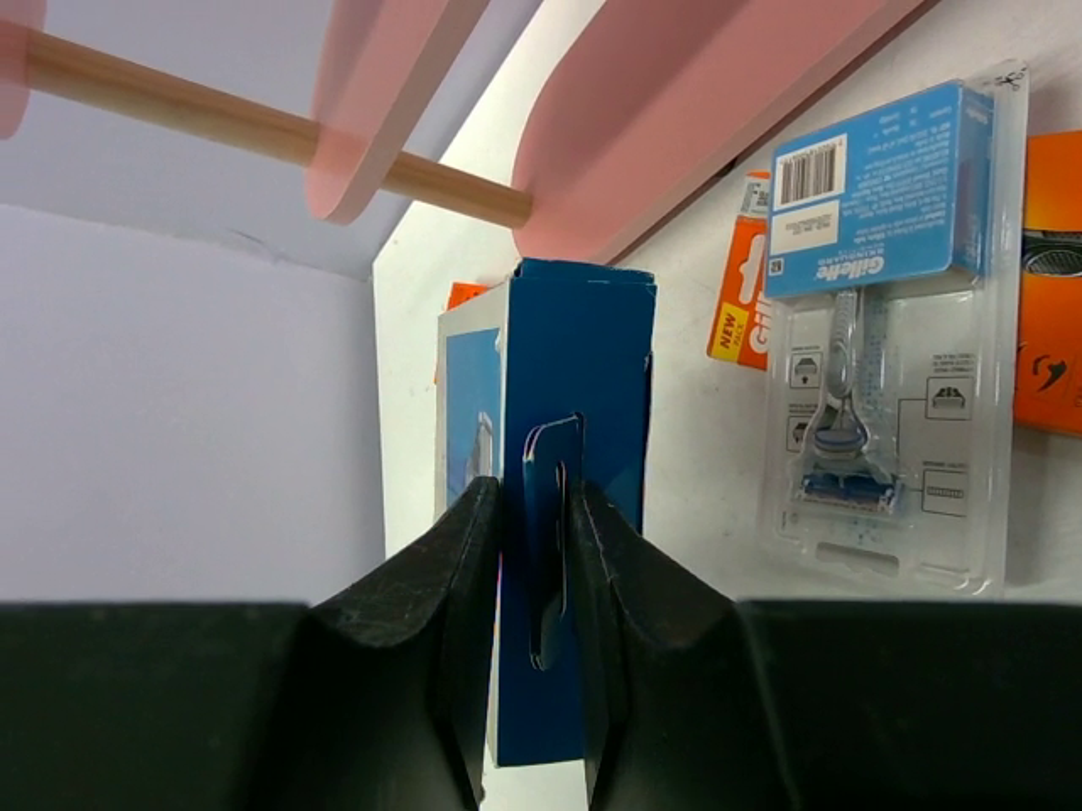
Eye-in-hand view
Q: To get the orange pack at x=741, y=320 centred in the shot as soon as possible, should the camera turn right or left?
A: right
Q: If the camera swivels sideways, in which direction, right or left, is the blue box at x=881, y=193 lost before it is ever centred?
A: left
